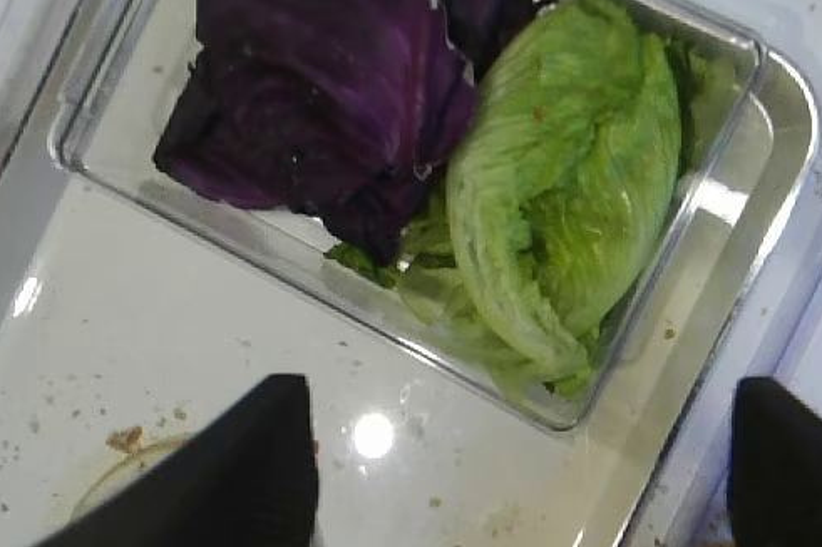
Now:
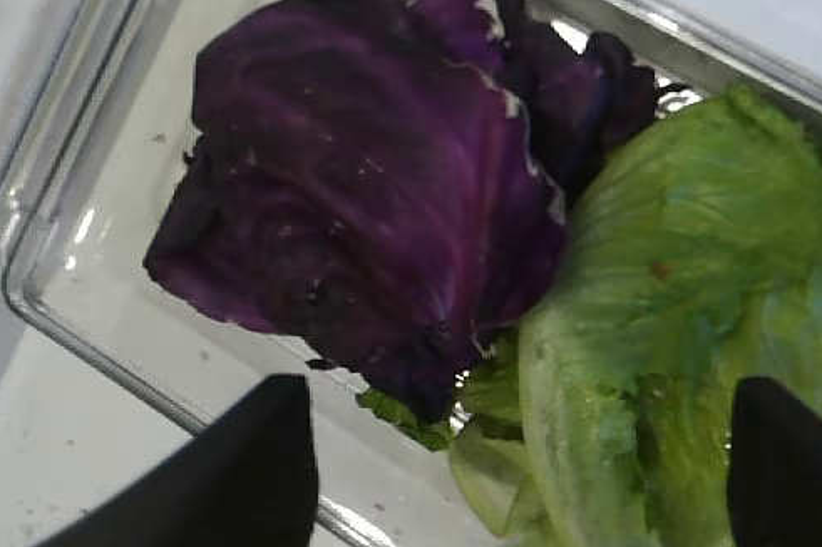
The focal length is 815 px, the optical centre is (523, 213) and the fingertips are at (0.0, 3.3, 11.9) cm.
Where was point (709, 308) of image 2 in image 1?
[573, 136]
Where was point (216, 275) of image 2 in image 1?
[211, 167]
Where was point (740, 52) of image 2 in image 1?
out of view
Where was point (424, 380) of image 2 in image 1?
[377, 230]
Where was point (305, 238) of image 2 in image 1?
[287, 113]
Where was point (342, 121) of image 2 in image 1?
[315, 18]
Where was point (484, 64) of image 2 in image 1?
out of view
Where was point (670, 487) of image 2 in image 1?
[556, 275]
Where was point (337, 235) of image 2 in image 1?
[313, 102]
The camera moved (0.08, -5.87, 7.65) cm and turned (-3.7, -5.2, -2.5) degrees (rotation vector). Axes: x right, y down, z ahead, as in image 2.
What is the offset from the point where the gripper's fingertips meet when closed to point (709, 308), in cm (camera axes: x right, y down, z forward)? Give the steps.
In image 1: (573, 136)
Lens distortion: small
Without the rotation = (573, 136) rotated by (3.7, 5.2, 2.5) degrees = (653, 85)
Shift in y = 85 - 308 = -223 px
Pixels from centre = 85 - 213 = -128 px
Depth = (focal length × move down - pixels from centre × move ahead) / shift = (815 × (-5.87) - (-128) × 7.65) / (-223) = (-4784.05 - (-979.2)) / (-223) = -3804.85 / (-223) = 17.1 cm
Right of the camera = (x - centre x) × depth / focal length = (709 - 523) × 17.1 / 815 = 3.9 cm
Down from the camera = (y - centre y) × depth / focal length = (308 - 213) × 17.1 / 815 = 2.0 cm
From the fingertips = (right, down, depth) - fingertips = (3.9, 2.0, 17.1) - (0.0, 3.3, 11.9) = (3.9, -1.3, 5.2) cm
Is that point where the fingertips would close? no
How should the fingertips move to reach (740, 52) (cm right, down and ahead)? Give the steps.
In image 1: out of view, so can't triangulate
Depth by eye ≈ 17.8 cm
Right of the camera = (x - centre x) × depth / focal length = (740 - 523) × 17.8 / 815 = 4.7 cm
Down from the camera = (y - centre y) × depth / focal length = (52 - 213) × 17.8 / 815 = -3.5 cm
From the fingertips = (right, down, depth) - fingertips = (4.7, -3.5, 17.8) - (0.0, 3.3, 11.9) = (4.7, -6.8, 5.9) cm
Is that point where the fingertips would close? no
